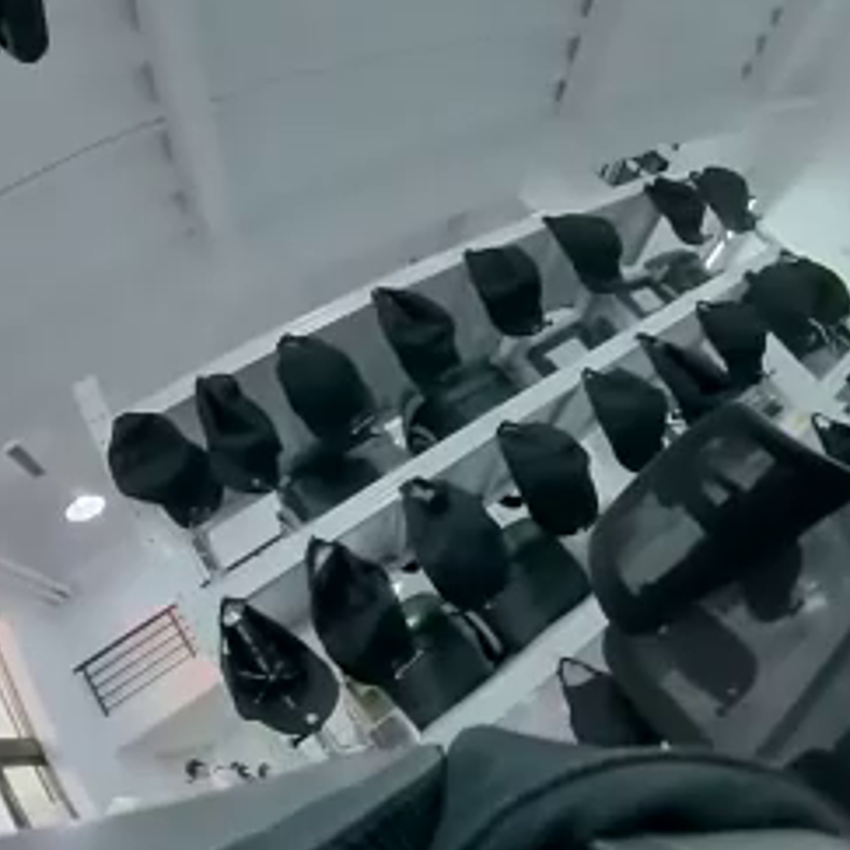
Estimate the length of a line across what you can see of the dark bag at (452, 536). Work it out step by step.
Real span ≈ 25.6 cm
Endpoints: (415, 479), (492, 595)
Span in pixels = √((492 - 415)² + (595 - 479)²) = 139 px
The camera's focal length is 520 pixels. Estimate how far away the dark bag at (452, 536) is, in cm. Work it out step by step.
Depth = focal length · real span / span in pixels = 520 · 25.6 / 139 = 95.8 cm
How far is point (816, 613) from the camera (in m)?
0.549
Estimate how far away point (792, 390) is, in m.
1.272
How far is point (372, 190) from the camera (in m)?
2.260
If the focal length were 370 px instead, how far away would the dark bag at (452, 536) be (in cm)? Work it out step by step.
Depth = focal length · real span / span in pixels = 370 · 25.6 / 139 = 68.1 cm
